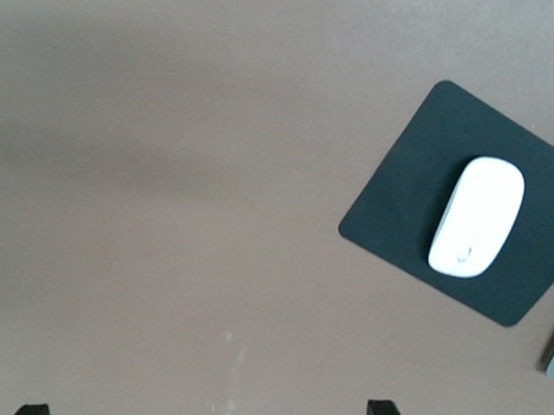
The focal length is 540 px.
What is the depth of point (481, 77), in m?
0.437
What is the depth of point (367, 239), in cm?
49.0
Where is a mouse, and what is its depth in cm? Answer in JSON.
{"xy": [477, 217], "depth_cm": 45.7}
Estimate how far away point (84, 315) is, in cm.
53.0
